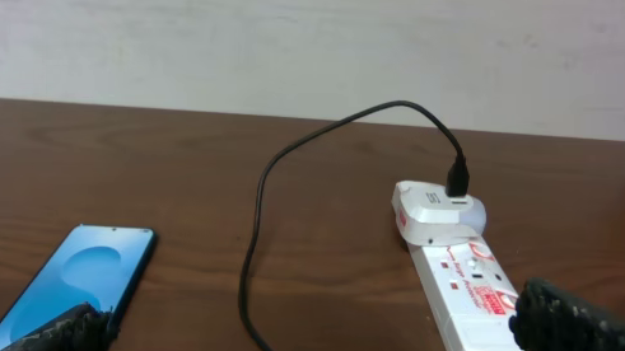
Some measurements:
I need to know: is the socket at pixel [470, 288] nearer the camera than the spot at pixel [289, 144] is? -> yes
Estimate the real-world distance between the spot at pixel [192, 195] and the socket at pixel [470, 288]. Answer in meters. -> The distance is about 0.267 m.
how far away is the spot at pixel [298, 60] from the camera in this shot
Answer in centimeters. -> It's about 56.3 cm away.
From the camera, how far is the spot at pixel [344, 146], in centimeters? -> Close to 53.2 cm.
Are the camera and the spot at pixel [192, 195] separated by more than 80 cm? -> no
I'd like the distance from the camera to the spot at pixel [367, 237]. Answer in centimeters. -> Depth: 38.3 cm.
